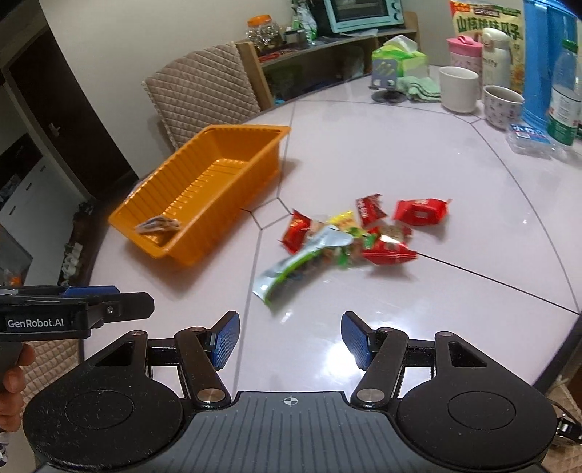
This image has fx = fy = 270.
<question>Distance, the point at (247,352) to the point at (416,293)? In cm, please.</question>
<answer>approx 18.0 cm</answer>
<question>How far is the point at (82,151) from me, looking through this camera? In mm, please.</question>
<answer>Depth: 2159 mm.</answer>
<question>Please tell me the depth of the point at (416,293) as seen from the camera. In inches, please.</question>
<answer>I'd estimate 9.8 in.</answer>
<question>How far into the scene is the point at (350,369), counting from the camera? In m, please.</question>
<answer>Estimated at 0.225 m.</answer>
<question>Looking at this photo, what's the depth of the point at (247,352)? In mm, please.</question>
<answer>Around 262 mm.</answer>
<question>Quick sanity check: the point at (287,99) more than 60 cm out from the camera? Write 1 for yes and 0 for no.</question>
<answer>1</answer>
